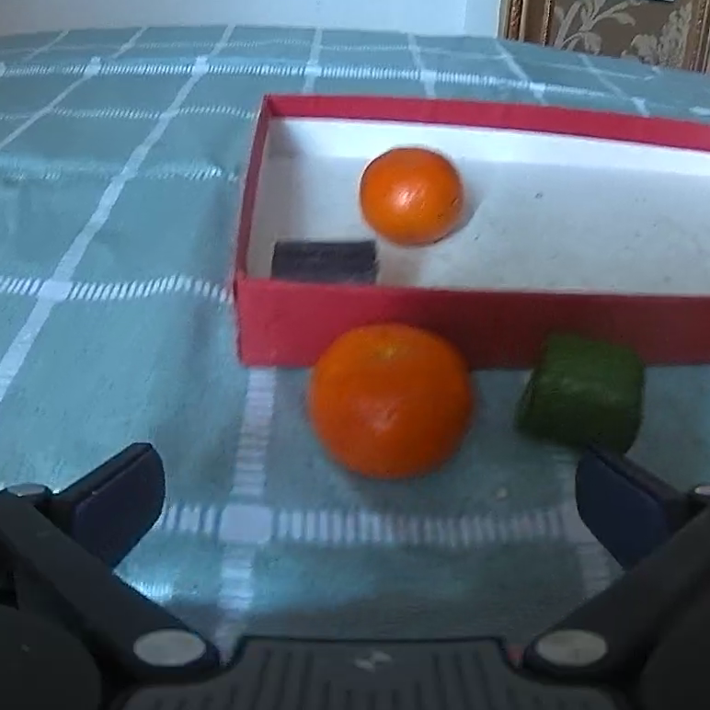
**Question:** Which is the smaller object in reality, the green chunk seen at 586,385 or the orange seen at 387,390?
**Answer:** The green chunk.

**Question:** The orange seen at 387,390 is the destination. Which way should the red-rimmed box seen at 622,228 be pushed: left or right?
**Answer:** Left.

**Question:** Which horizontal direction in the frame leads the green chunk to the orange seen at 387,390?
**Answer:** Left.

**Question:** Is the green chunk farther from or closer to the camera than the red-rimmed box seen at 622,228? State which.
**Answer:** Closer.

